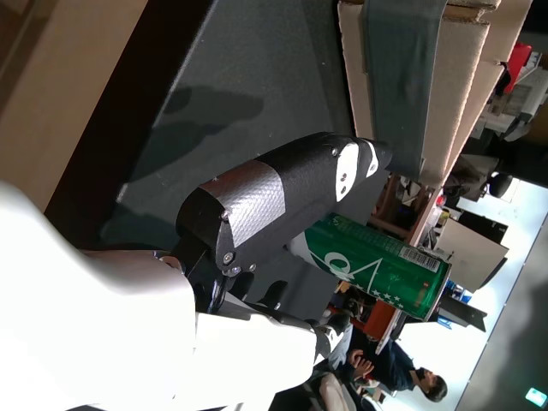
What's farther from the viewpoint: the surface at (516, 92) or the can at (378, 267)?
The surface at (516, 92)

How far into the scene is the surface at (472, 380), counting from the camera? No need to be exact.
~445 centimetres

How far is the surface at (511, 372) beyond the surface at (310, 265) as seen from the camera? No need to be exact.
~390 centimetres

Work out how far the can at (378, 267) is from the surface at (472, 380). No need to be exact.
~539 centimetres

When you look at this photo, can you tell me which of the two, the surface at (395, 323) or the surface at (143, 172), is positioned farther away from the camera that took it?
The surface at (395, 323)

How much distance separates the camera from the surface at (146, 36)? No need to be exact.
~15 centimetres

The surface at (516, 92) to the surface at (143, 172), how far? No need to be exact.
~433 centimetres

